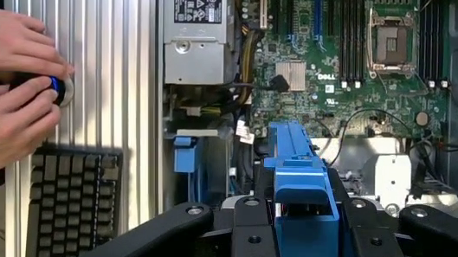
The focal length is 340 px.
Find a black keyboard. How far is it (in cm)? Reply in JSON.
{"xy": [74, 213], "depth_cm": 49.4}
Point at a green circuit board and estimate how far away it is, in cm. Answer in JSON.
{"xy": [302, 48], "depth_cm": 51.8}
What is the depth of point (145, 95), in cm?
52.7
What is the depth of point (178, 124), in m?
0.399
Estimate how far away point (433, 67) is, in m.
0.526
